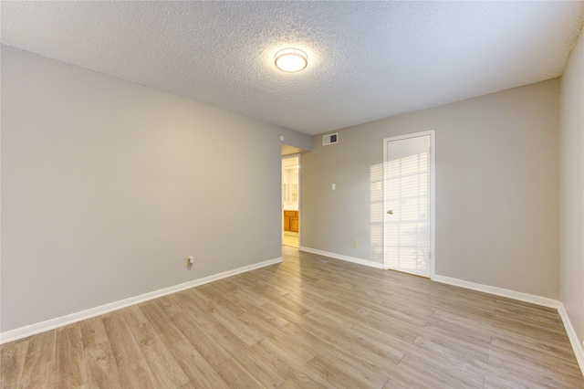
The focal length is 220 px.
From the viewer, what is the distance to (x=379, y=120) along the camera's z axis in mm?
3895

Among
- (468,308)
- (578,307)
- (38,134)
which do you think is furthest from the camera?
(468,308)

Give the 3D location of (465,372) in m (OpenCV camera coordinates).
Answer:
(1.25, 1.27, 1.57)

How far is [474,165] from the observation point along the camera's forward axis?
297 cm

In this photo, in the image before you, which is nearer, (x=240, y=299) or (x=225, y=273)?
(x=240, y=299)

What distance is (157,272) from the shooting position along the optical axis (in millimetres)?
2758

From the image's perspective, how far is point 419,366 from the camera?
1.62 metres

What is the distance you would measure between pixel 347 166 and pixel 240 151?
2.09 m

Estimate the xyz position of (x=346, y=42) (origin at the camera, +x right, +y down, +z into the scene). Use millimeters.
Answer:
(473, -1323, 1904)

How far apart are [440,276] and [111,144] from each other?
4.61m

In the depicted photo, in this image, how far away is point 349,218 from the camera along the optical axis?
14.2 ft

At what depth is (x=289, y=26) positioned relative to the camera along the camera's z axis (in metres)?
1.73

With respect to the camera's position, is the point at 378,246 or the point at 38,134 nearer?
the point at 38,134

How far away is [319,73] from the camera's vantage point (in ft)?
7.82

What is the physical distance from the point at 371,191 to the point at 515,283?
2.17 metres

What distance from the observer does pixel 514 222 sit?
2.69 m

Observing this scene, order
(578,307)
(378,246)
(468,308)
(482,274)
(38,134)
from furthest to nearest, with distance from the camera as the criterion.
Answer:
(378,246) → (482,274) → (468,308) → (38,134) → (578,307)

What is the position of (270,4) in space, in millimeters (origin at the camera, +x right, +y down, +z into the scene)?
(-150, -1335, 1535)

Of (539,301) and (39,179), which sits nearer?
(39,179)

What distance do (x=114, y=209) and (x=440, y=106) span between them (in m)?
4.51

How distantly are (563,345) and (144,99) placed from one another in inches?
189

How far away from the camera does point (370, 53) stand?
2055 millimetres

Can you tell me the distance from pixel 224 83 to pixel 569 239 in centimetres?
386
